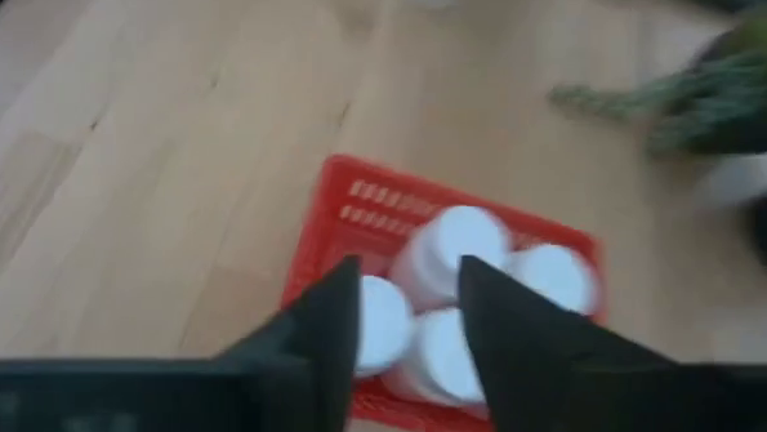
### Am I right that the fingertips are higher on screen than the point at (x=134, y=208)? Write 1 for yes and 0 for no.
0

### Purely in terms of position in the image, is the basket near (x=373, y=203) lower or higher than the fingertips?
higher

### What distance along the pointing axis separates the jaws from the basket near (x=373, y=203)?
4.7in

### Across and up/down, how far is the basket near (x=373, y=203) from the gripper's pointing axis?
left: 0.2in, down: 0.8in

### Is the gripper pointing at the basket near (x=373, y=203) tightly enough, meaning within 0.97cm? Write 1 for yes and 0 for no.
0

